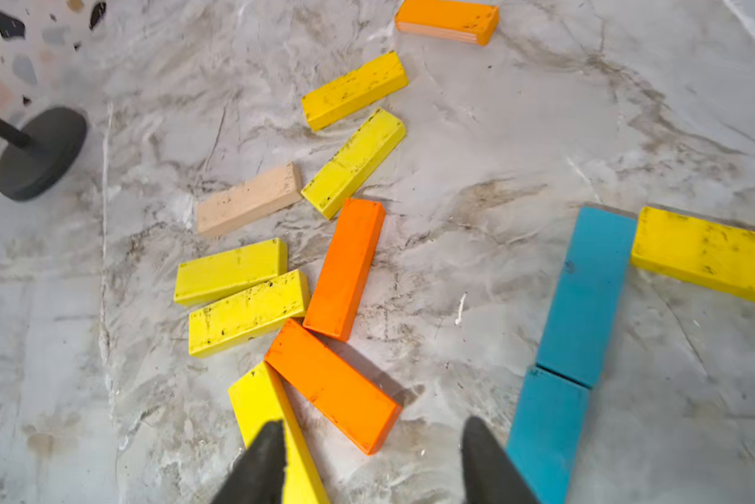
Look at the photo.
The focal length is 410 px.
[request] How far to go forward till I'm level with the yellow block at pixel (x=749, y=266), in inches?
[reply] 4.1 in
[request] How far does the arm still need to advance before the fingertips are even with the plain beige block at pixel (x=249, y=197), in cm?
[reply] 23.3 cm
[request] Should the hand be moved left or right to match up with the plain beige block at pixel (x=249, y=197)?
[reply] Left
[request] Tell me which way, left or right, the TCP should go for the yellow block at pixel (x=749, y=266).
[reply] Right
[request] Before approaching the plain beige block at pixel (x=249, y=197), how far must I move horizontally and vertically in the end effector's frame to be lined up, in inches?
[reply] 4.0 in to the left and 2.0 in down
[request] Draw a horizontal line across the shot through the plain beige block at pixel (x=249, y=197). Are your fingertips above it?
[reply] No
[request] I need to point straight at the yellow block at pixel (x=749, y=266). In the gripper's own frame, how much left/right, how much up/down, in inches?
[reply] 7.2 in to the right and 1.0 in down
